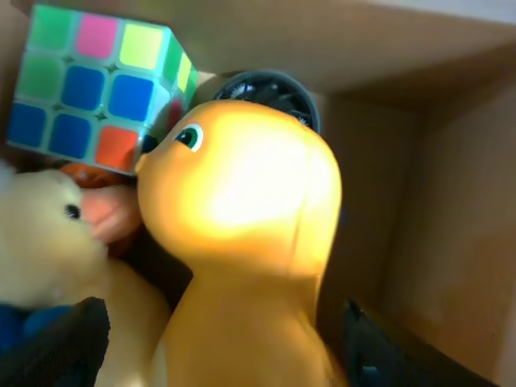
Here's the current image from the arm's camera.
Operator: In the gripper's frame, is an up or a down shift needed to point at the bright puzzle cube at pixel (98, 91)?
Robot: up
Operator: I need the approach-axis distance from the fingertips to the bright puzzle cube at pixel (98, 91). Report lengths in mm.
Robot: about 62 mm
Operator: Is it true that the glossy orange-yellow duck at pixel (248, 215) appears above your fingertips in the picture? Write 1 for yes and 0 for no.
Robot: 1
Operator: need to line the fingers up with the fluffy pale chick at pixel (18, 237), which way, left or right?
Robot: left
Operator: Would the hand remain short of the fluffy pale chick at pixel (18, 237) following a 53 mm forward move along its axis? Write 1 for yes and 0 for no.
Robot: 0
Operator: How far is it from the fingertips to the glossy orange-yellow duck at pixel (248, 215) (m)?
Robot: about 0.030 m
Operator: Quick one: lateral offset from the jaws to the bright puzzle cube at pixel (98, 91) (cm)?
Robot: left 4.4 cm
